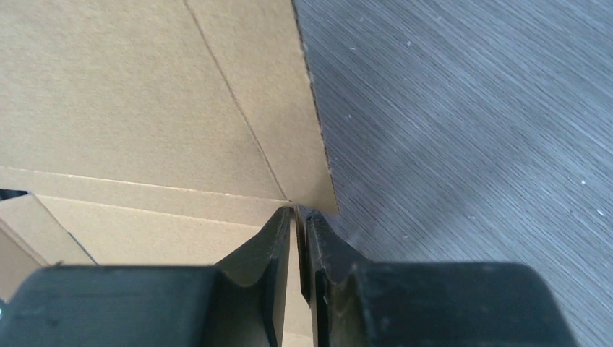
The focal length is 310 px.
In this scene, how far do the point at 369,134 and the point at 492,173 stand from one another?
0.299 ft

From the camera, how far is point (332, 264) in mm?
81

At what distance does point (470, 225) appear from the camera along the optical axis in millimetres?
224

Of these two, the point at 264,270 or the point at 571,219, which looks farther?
the point at 571,219

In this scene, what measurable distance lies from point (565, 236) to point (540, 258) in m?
0.022

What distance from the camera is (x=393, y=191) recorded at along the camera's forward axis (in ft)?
0.783

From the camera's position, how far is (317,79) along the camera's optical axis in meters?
0.257

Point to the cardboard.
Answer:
[144,94]

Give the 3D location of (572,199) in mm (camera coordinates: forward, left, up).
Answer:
(206, -180, -15)

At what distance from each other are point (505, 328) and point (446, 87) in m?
0.232

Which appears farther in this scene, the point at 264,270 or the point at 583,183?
the point at 583,183

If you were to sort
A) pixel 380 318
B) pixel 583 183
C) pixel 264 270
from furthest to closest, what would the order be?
pixel 583 183
pixel 264 270
pixel 380 318

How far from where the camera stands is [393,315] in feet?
0.101

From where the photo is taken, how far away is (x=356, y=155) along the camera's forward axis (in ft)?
0.811

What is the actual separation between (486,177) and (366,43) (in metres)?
0.135

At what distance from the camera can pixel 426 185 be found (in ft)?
0.762

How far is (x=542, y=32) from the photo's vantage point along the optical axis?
0.698 ft

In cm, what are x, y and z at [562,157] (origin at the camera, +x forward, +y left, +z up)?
(20.9, -17.5, 1.4)
